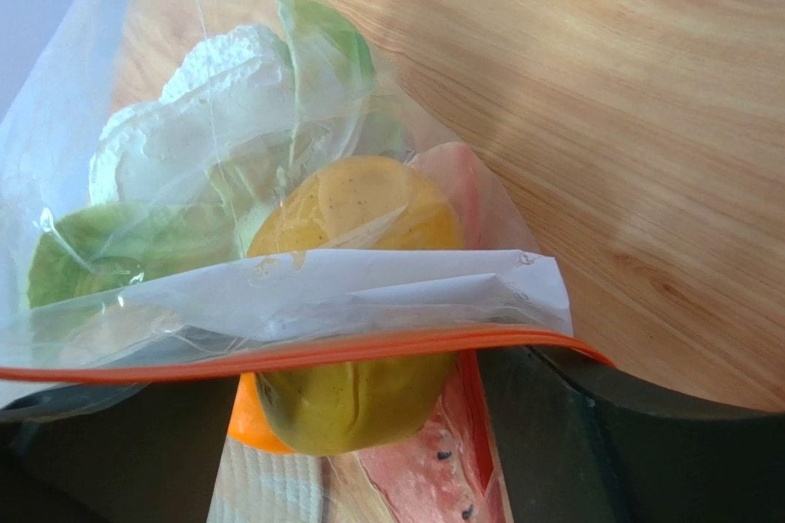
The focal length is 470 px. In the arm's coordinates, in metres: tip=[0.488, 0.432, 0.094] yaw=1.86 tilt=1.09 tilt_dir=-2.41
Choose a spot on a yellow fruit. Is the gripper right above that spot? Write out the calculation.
Yellow fruit: pixel (356, 403)
Spot straight below the gripper: (466, 304)
Offset right in the image ≈ 0.020 m, ignoring height (the point only appears left of the landing spot because of the viewpoint)
Offset up in the image ≈ -0.021 m
Image right, in the arm's axes = (cos(yaw), sin(yaw)) = (cos(1.86), sin(1.86)) = (-0.285, 0.958)
Image up, in the arm's axes = (-sin(yaw), cos(yaw)) = (-0.958, -0.285)
Move = offset right * image right + offset up * image up = 0.020 * (-0.285, 0.958) + (-0.021) * (-0.958, -0.285) = (0.014, 0.025) m
Target = tip + move = (0.488, 0.432) + (0.014, 0.025) = (0.502, 0.457) m
Length of the move = sqrt(0.014^2 + 0.025^2) = 0.029 m
Lined up (within 0.02 m)? 0.029 >= 0.02, so no
